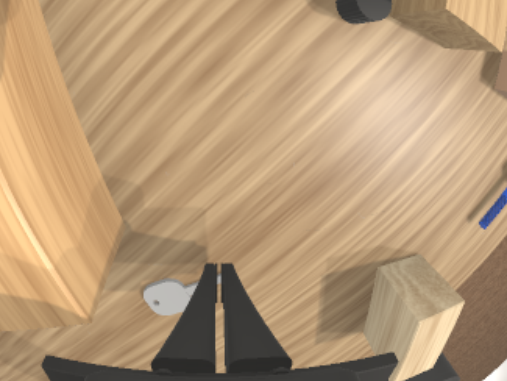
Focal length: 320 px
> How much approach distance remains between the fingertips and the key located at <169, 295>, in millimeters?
Approx. 8 mm.
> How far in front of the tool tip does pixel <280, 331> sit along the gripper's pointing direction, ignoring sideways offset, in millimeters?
Approx. 14 mm.
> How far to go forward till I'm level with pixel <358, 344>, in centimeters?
Approx. 1.7 cm.
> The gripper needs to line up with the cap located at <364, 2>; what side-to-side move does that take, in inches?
2.3 in right.
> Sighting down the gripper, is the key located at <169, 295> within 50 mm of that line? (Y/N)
Y.
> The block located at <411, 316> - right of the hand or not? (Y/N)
Y.
